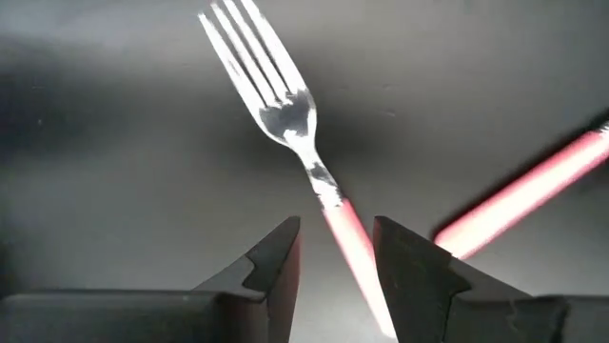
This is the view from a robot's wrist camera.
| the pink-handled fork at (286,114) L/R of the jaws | Left. |
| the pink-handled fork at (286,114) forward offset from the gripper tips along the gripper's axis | 5.3 centimetres. |
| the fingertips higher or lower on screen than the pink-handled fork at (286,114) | Lower. |
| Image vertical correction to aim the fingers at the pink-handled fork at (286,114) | Up. |
